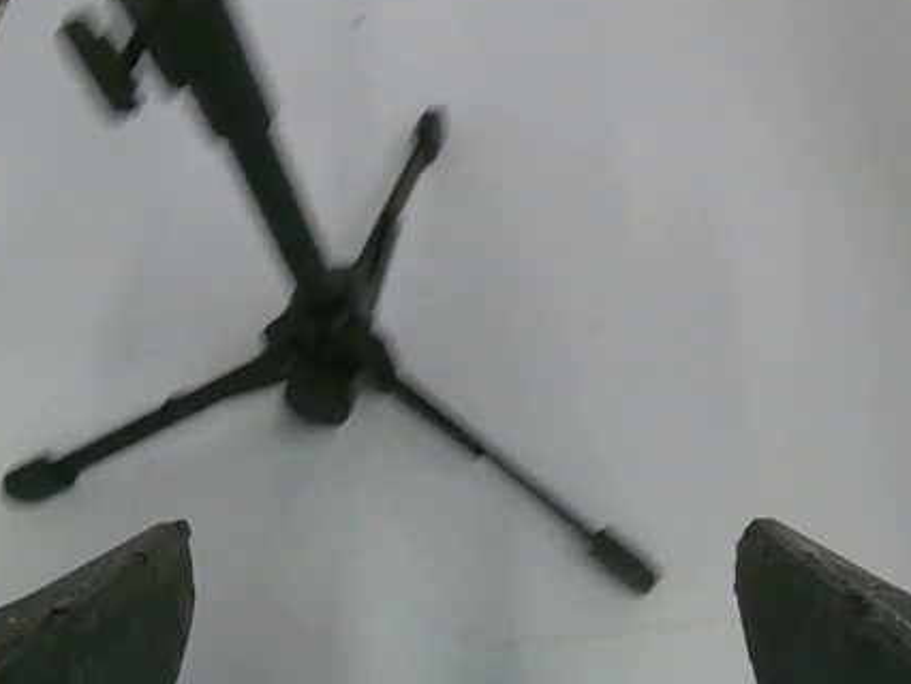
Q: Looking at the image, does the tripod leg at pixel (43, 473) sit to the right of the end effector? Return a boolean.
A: False
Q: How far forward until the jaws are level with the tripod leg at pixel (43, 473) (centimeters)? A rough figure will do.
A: Approximately 11 centimeters.
